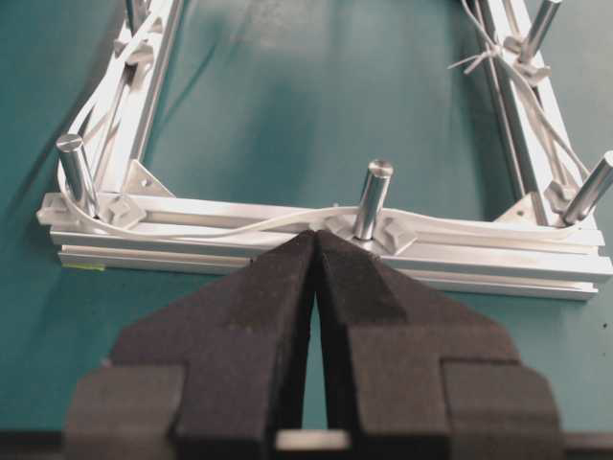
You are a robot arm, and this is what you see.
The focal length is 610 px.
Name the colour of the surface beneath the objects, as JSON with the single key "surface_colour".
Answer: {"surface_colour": "dark green"}
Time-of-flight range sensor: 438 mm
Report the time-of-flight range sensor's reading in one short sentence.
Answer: The time-of-flight range sensor reads 438 mm.
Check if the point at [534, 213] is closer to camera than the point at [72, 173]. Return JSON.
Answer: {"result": false}
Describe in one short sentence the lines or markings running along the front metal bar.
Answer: Straight grooves run lengthwise along the front metal bar.
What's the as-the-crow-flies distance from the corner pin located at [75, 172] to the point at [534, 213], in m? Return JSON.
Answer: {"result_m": 0.259}
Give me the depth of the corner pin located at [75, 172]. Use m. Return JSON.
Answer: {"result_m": 0.293}
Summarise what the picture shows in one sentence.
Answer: A dark two-fingered gripper points toward a silver metal frame with upright cylindrical pegs and a pale cord strung around them, all on a dark green surface.
